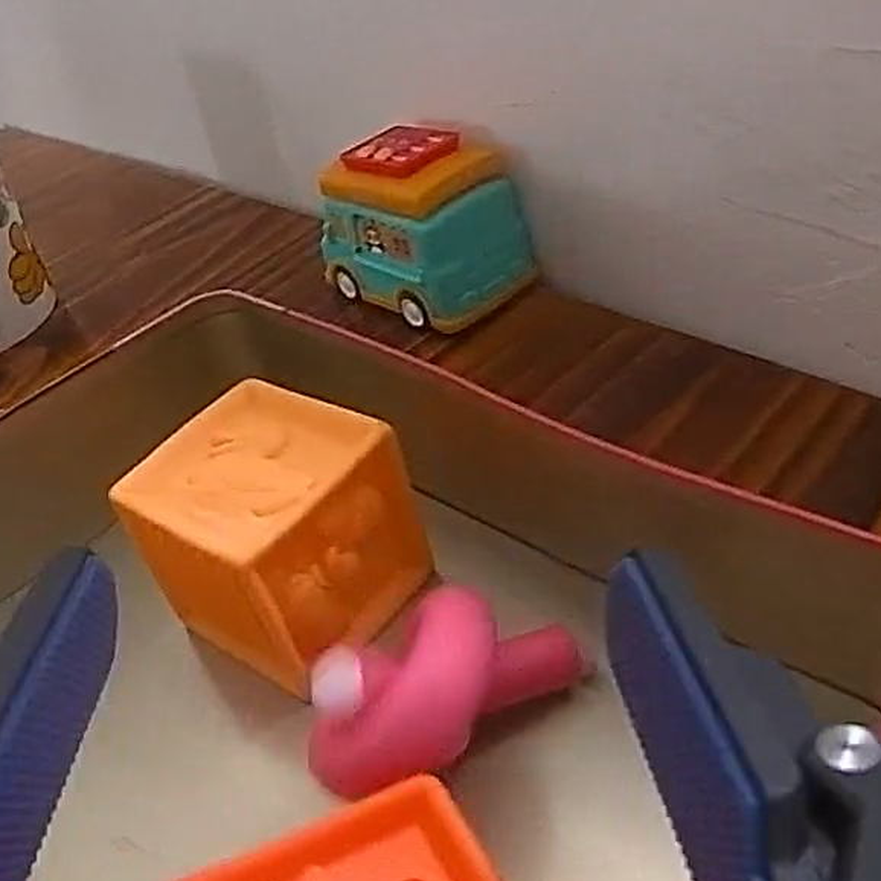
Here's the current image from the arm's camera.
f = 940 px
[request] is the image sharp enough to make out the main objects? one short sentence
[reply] Yes, it's a bit soft and blurry in places, but the main objects are clear.
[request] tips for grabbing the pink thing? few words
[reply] Close gently around the knotted middle.
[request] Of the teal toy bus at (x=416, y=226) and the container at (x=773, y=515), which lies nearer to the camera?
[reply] It looks like the container is nearer.
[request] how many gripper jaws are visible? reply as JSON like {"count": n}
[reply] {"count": 2}
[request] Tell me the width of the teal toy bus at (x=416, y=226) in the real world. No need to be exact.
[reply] 8 centimetres or so.
